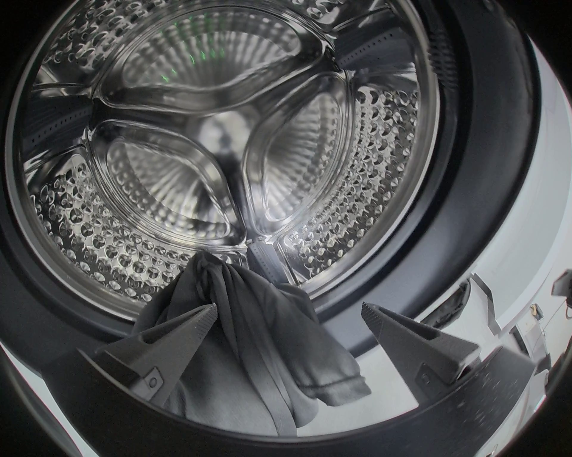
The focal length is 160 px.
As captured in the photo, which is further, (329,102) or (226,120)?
(329,102)

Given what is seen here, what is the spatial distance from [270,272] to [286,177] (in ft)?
0.654

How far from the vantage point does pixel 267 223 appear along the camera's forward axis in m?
0.360

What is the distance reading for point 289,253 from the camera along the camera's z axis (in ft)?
1.144

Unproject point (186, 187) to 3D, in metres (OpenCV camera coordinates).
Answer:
(-0.183, -0.075, 0.248)

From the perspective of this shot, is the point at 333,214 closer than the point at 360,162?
No

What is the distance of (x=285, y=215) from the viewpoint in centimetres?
37.7

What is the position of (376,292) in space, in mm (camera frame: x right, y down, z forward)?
(87, 63, 130)

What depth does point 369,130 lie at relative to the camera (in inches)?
8.80

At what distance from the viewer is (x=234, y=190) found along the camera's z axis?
0.277 meters

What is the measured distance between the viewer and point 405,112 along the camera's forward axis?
153 millimetres

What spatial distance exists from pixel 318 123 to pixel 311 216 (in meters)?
0.207

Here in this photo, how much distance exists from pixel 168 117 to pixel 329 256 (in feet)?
1.169

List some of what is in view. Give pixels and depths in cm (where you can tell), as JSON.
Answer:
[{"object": "drum", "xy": [179, 148], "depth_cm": 19.8}, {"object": "door seal", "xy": [470, 196]}, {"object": "dark garment", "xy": [250, 352]}]

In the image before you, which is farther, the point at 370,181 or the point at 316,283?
the point at 370,181

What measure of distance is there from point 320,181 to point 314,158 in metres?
0.055

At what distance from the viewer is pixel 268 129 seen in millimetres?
230

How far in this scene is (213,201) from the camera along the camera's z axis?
285 millimetres
